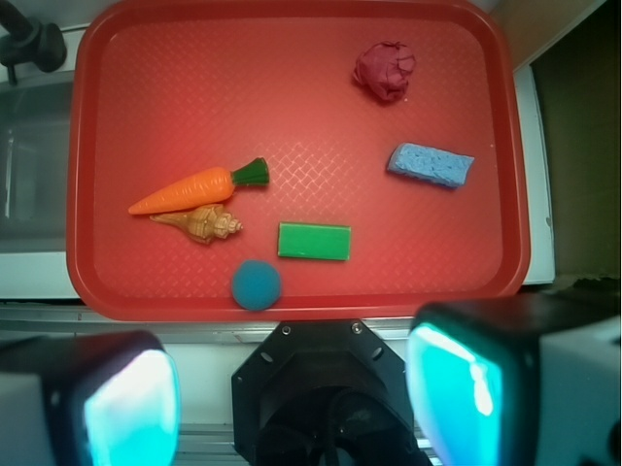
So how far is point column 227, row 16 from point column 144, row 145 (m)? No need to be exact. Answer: 0.15
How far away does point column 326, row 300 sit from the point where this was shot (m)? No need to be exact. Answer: 0.28
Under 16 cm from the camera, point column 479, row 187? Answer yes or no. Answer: No
